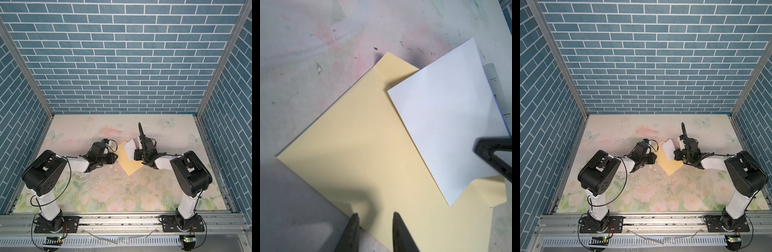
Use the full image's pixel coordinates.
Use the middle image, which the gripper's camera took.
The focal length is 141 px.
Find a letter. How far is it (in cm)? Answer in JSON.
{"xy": [446, 130], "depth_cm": 14.0}
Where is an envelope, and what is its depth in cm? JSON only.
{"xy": [363, 163], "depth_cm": 11.0}
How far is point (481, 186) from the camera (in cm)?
16.9
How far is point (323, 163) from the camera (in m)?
0.10
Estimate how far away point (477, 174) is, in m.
0.15
